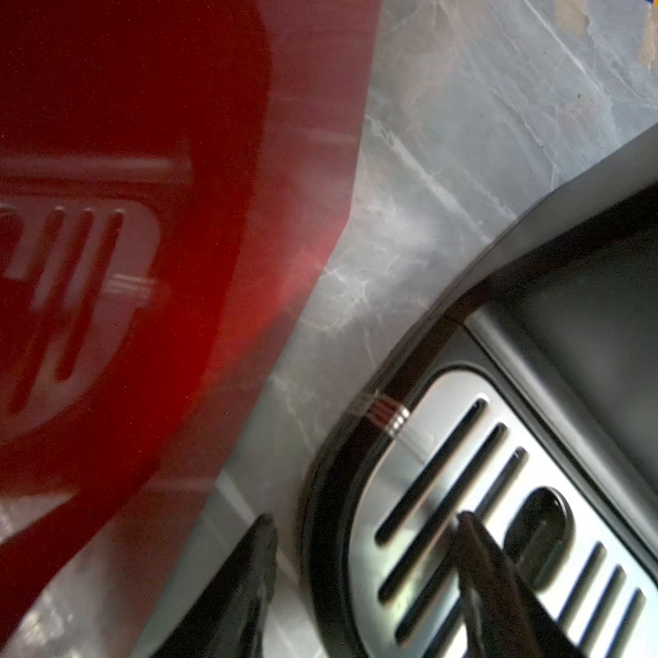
the slotted silver drip tray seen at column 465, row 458 L-R distance from jaws ... Right by 2.9 centimeters.
the slotted silver drip tray camera range ... 10.9 centimeters.
